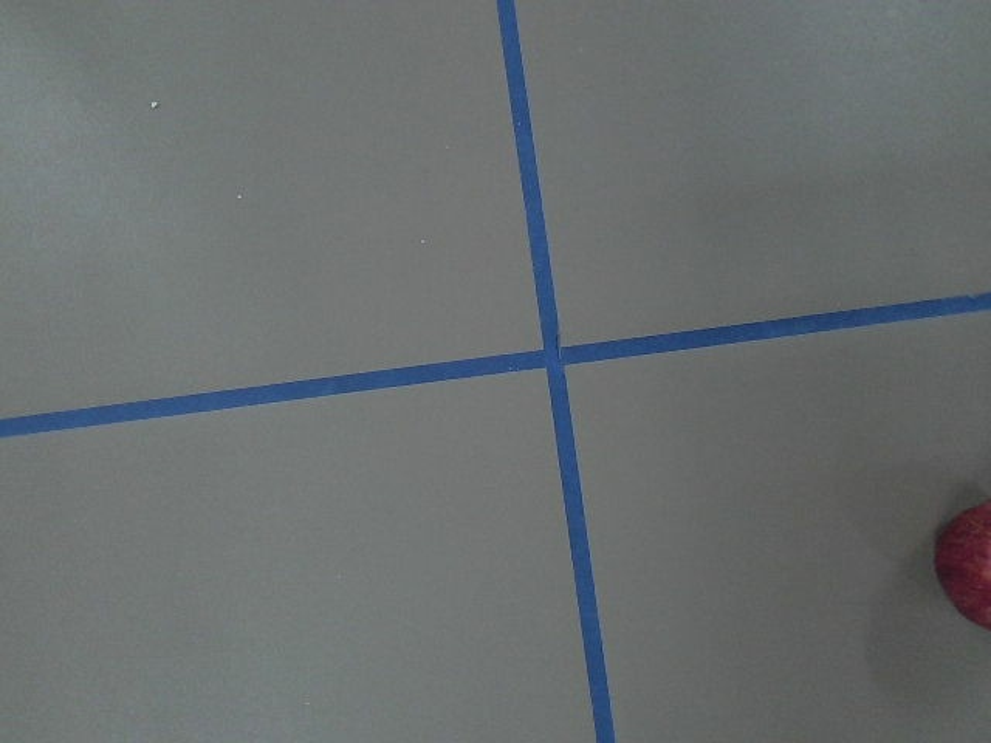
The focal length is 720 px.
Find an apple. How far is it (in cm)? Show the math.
Location: (970, 567)
Edges: (962, 511), (962, 615)
Size in the image = 615 - 511 = 104 px
True size ≈ 5.4 cm
Distance = focal length * true size / size in the image = 720 * 5.4 / 104 = 37.4 cm
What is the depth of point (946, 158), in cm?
40.2
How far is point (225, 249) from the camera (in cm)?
39.9
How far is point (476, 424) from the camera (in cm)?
39.5
